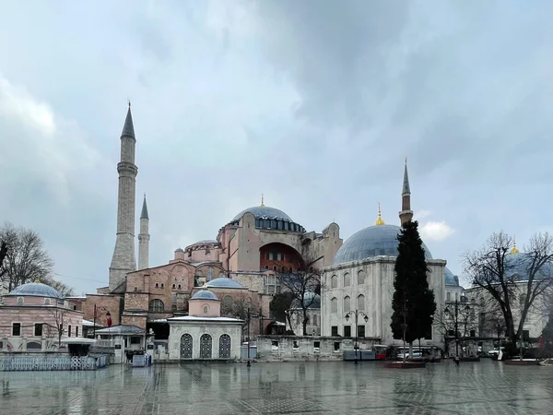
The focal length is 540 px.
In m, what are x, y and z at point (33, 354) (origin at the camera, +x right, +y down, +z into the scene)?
(-13.18, 7.98, 29.19)

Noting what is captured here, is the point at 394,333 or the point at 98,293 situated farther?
the point at 98,293

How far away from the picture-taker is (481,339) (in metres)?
41.8

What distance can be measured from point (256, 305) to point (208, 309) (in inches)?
767

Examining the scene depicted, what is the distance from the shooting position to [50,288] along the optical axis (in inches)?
1355

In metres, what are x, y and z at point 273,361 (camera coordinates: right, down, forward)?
(-0.20, 9.53, 33.22)

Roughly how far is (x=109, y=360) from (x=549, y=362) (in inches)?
929

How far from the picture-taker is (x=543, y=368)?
2408 centimetres

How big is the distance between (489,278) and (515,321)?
1752 centimetres

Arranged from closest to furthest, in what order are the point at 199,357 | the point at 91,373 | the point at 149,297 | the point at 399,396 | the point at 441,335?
the point at 399,396 < the point at 91,373 < the point at 199,357 < the point at 441,335 < the point at 149,297

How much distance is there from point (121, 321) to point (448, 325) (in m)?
29.2

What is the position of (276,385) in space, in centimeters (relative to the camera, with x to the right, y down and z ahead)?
(-1, 524, 1582)

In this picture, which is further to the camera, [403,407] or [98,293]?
[98,293]

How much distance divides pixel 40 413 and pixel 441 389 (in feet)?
32.7

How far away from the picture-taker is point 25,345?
1280 inches

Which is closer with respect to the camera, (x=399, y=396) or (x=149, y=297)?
(x=399, y=396)

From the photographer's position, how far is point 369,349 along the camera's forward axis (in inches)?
1448

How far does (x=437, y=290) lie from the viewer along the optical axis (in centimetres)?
3966

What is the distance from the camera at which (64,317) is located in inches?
1404

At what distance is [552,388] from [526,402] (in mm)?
3714

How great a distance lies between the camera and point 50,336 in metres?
33.4

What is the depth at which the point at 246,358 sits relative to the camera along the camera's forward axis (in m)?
33.5

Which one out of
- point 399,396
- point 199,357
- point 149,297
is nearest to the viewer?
point 399,396
